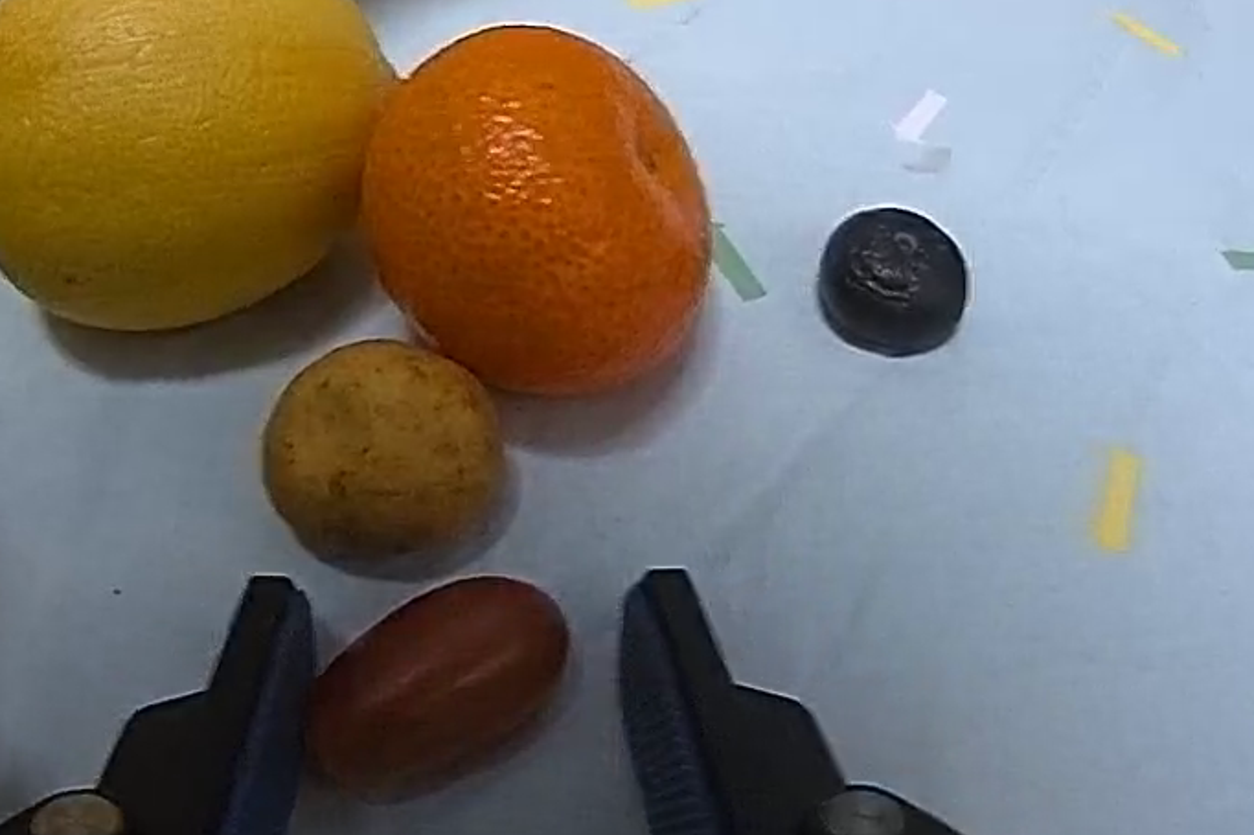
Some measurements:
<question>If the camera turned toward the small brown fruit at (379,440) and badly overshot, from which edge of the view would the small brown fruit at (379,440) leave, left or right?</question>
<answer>right</answer>
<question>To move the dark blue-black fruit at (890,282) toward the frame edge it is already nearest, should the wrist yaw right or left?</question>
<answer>left</answer>
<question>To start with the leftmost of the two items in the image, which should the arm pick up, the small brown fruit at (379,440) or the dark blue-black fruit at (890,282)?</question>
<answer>the small brown fruit</answer>
